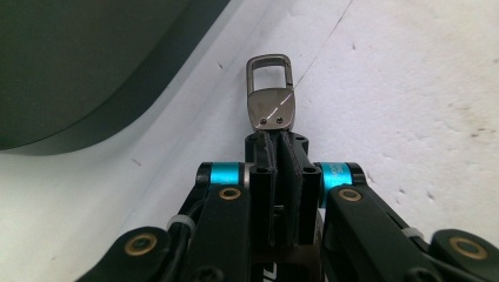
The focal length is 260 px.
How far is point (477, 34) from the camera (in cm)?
13.6
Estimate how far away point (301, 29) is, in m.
0.137
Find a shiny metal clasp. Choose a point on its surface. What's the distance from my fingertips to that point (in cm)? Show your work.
Where the fingertips would meet: at (271, 158), depth ≈ 11.4 cm
Shiny metal clasp: at (271, 101), depth ≈ 9.7 cm
Ahead = object depth - fingertip depth = 9.7 - 11.4 = -1.7 cm
Right of the fingertips ≈ -0.1 cm
Down from the fingertips ≈ -2.2 cm
Distance = √(ahead² + right² + down²) = √((-1.7)² + (-0.1)² + (-2.2)²) = 2.8 cm
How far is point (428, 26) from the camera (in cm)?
13.7
